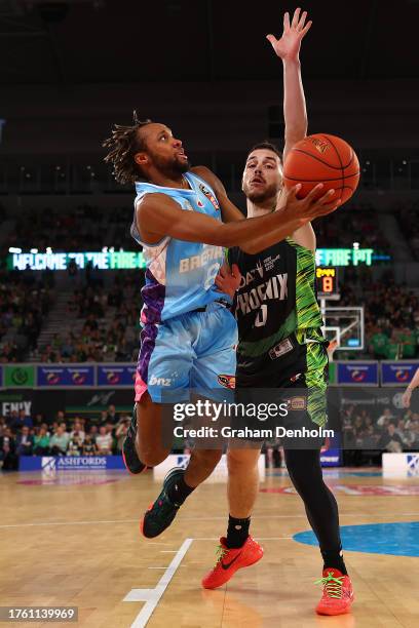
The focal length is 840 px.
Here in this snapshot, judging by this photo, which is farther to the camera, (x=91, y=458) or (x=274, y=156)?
(x=91, y=458)

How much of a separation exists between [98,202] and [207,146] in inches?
223

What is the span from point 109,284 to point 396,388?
46.6 ft

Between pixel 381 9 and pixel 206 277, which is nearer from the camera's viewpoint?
pixel 206 277

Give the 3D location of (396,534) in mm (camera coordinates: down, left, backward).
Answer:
(2057, -1750, -7844)

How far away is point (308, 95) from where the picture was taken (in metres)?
34.4

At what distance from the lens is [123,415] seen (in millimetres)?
24391

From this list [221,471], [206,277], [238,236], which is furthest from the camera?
[221,471]

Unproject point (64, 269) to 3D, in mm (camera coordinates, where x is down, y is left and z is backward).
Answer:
(-1761, 5730, -33125)

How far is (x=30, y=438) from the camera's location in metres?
22.1

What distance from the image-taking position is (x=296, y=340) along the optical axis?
492 centimetres

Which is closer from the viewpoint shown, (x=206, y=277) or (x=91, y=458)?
(x=206, y=277)

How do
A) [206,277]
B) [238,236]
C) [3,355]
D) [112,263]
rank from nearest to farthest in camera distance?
[238,236] → [206,277] → [3,355] → [112,263]

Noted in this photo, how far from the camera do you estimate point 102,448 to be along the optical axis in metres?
21.5

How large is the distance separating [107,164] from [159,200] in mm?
32988

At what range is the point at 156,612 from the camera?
438 centimetres

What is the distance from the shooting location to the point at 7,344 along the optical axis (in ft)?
87.1

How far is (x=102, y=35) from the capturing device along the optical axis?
31.2 m

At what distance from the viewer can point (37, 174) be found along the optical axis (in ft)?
123

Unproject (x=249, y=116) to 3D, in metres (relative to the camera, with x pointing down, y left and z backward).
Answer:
(-8.19, -1.64, -34.81)

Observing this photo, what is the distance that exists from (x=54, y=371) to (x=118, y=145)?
18910 millimetres

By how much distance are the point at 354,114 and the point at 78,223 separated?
12.5 m

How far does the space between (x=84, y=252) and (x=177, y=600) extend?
1159 inches
